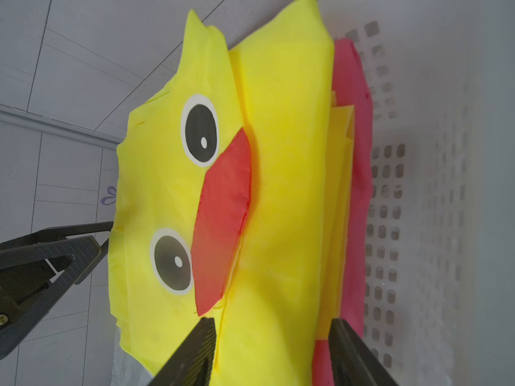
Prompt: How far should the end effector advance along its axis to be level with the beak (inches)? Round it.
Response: Looking down the gripper's axis, the fingertips are behind the beak by 2 inches.

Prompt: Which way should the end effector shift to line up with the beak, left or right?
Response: The lateral correction needed for the beak is to the left.

